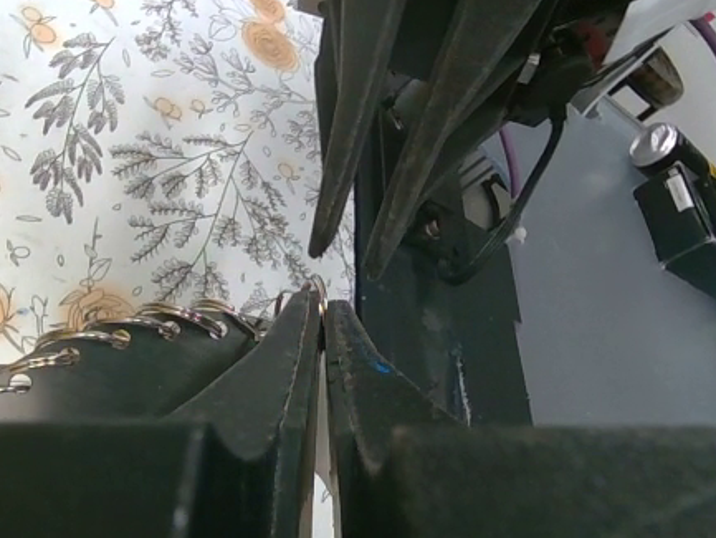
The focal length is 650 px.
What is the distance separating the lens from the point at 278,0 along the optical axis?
413 mm

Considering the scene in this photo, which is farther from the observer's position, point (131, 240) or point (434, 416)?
point (131, 240)

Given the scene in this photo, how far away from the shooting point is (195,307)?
25.5cm

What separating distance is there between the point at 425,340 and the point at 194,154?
5.90 inches

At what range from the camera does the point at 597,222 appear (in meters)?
0.577

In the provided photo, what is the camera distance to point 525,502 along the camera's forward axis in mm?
32

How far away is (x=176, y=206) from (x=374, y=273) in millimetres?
139

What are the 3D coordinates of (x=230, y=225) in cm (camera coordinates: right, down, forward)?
(-5.7, -2.0, 29.0)

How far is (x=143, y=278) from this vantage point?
247mm

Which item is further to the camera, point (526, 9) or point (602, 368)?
point (602, 368)

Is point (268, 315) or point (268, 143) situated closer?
point (268, 315)

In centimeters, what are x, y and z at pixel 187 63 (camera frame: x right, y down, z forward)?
(-8.8, -10.6, 32.5)

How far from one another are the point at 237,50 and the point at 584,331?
0.299 metres

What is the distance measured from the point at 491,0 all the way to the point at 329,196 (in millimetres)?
58

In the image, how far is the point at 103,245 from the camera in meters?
0.242

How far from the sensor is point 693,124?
8.158 feet

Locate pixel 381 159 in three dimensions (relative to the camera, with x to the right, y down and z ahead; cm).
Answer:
(1.4, -6.7, 39.7)

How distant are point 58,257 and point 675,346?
0.496 metres

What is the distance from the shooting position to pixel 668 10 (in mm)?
347

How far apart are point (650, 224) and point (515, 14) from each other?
1.840 ft

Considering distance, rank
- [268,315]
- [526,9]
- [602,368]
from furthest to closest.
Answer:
1. [602,368]
2. [268,315]
3. [526,9]

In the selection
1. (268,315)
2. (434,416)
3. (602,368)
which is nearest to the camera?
(434,416)

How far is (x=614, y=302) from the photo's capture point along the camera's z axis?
1.692 ft
